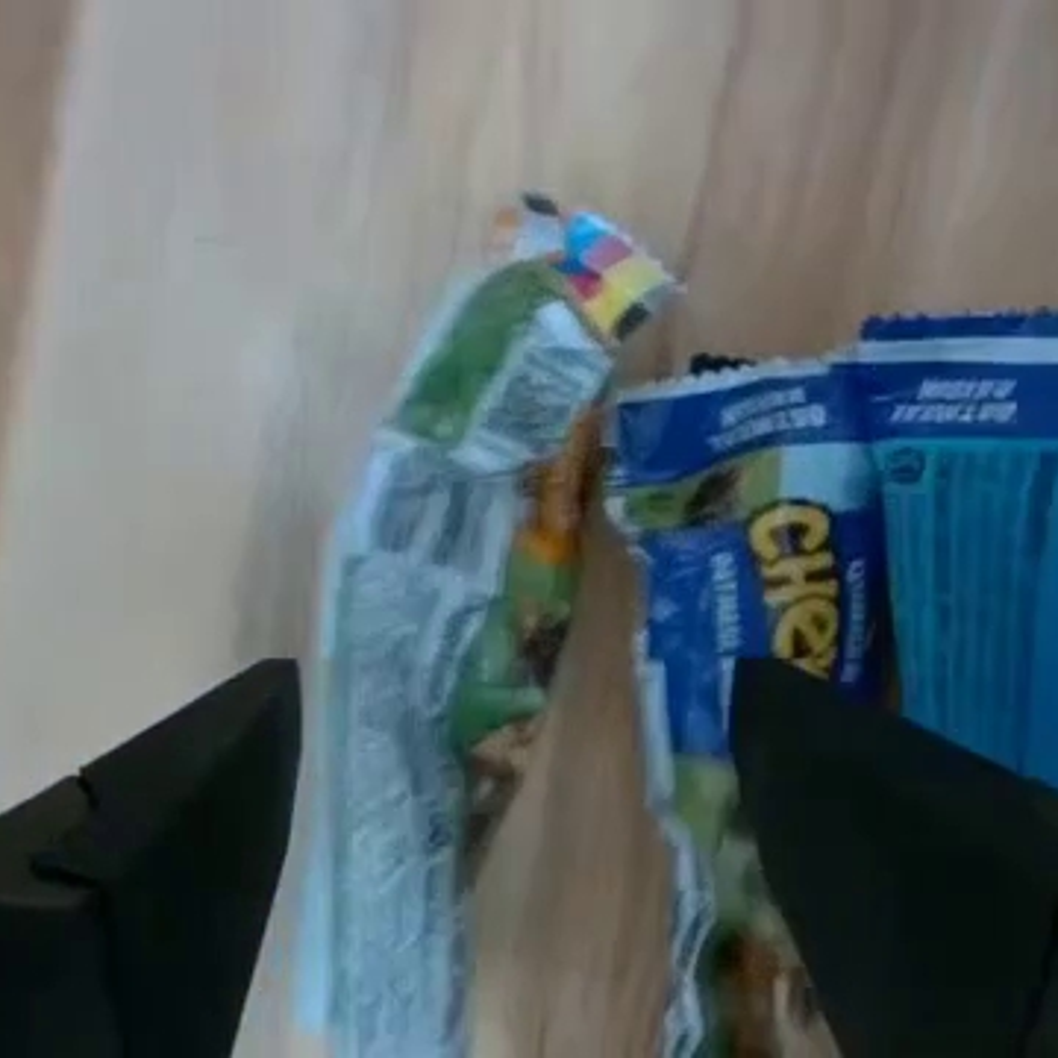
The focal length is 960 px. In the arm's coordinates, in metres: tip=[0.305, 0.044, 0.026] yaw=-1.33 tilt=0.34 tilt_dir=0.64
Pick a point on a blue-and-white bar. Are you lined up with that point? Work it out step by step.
Blue-and-white bar: pixel (753, 601)
Spot straight below the gripper: (534, 661)
Offset right in the picture ≈ 0.029 m
Offset up in the picture ≈ 0.010 m
Picture right, in the arm's axes = (cos(yaw), sin(yaw)) = (cos(-1.33), sin(-1.33)) = (0.238, -0.971)
Picture up, in the arm's axes = (-sin(yaw), cos(yaw)) = (0.971, 0.238)
Move = offset right × picture right + offset up × picture up = 0.029 × (0.238, -0.971) + 0.010 × (0.971, 0.238) = (0.017, -0.026) m
Goal = tip + move = (0.305, 0.044) + (0.017, -0.026) = (0.322, 0.018) m
Distance to move = √(0.017² + (-0.026)²) = 0.031 m
Lined up (within 0.02 m)? 0.031 ≥ 0.02, so no
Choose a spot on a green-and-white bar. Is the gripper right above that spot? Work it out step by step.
Green-and-white bar: pixel (445, 559)
Spot straight below the gripper: (534, 661)
Offset right in the picture ≈ -0.013 m
Offset up in the picture ≈ 0.015 m
Picture right, in the arm's axes = (cos(yaw), sin(yaw)) = (cos(-1.33), sin(-1.33)) = (0.238, -0.971)
Picture up, in the arm's axes = (-sin(yaw), cos(yaw)) = (0.971, 0.238)
Move = offset right × picture right + offset up × picture up = -0.013 × (0.238, -0.971) + 0.015 × (0.971, 0.238) = (0.011, 0.016) m
Goal = tip + move = (0.305, 0.044) + (0.011, 0.016) = (0.316, 0.060) m
Distance to move = √(0.011² + 0.016²) = 0.019 m
Lined up (within 0.02 m)? 0.019 < 0.02, so yes
